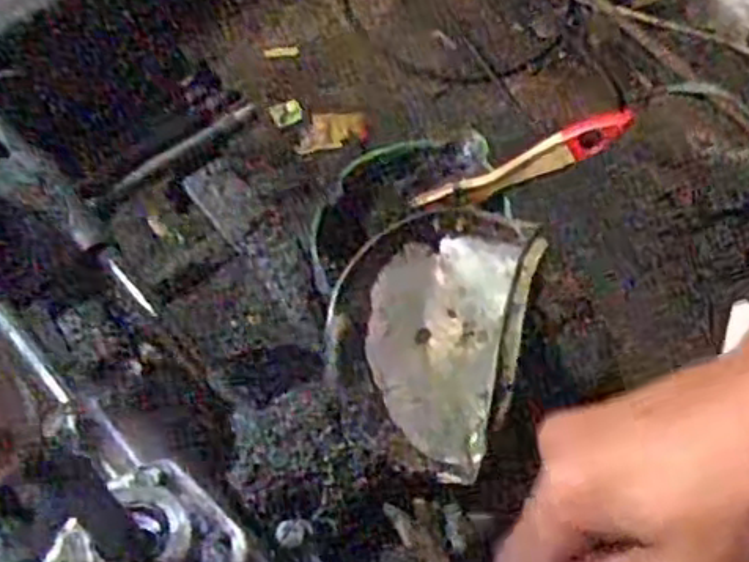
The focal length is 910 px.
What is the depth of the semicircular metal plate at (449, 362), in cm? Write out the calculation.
Edges: (467, 206), (405, 470)
Physical size ~ 14.3 cm
Size in pixels = sqrt((467 - 405)**2 + (470 - 206)**2) = 271 px
Depth = focal length * physical size / size in pixels = 910 * 14.3 / 271 = 48.0 cm
